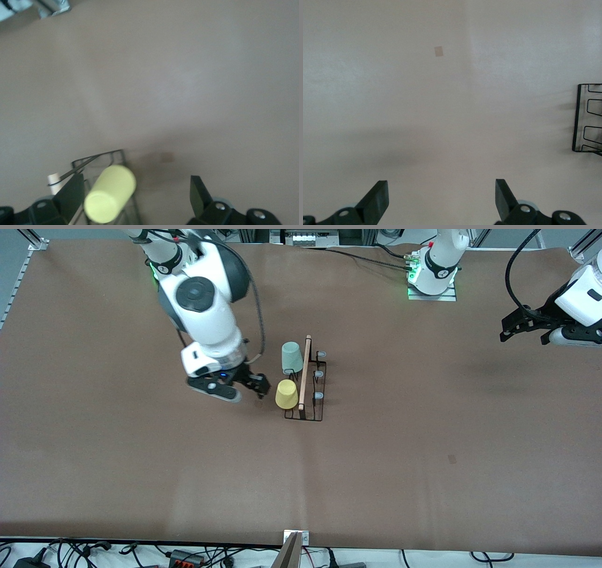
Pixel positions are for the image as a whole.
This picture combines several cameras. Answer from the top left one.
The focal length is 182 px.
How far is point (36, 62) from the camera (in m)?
0.46
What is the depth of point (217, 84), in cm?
41.0
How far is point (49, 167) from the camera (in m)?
0.46
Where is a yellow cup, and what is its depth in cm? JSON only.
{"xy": [110, 193], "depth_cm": 26.8}
